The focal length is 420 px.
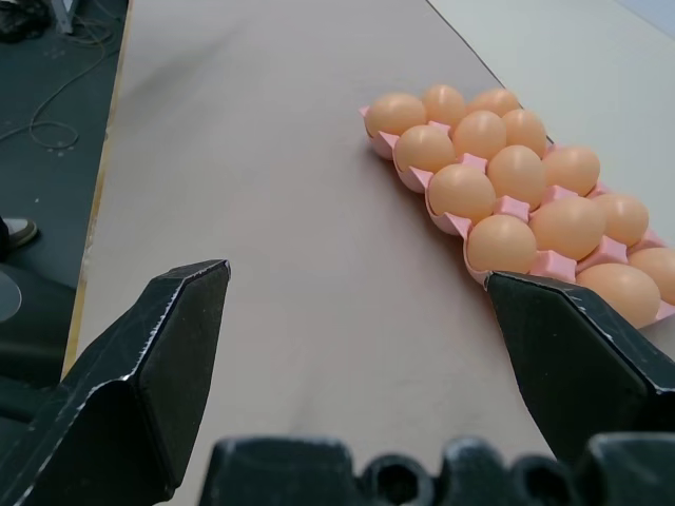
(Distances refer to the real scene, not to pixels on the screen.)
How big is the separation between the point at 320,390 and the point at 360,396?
0.065 feet

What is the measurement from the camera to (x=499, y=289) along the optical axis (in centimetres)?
9.8

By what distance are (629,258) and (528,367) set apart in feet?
0.735

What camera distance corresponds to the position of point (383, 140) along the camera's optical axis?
30.6 centimetres

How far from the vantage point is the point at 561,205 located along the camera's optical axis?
25.5cm

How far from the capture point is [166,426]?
63 millimetres

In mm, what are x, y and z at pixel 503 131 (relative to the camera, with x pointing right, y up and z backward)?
(123, 87, -299)

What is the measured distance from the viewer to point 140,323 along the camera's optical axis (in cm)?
6.5

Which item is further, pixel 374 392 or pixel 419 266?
pixel 419 266

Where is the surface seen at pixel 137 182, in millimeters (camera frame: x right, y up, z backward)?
(-132, 46, -281)

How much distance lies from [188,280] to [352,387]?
0.147 metres

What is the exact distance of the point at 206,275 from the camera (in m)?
0.086

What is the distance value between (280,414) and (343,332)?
0.054 m

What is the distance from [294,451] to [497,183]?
0.860 ft

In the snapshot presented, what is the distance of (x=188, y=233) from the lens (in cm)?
25.8

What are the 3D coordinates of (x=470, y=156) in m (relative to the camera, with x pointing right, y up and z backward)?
(0.096, 0.066, -0.289)

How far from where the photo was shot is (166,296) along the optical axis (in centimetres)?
7.1

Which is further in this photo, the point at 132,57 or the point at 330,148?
the point at 132,57

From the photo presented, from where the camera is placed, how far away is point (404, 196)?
0.306 m

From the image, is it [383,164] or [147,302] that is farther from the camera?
[383,164]

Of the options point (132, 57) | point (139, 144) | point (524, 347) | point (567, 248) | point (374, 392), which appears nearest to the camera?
point (524, 347)

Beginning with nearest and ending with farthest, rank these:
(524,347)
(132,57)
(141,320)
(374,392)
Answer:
(141,320), (524,347), (374,392), (132,57)
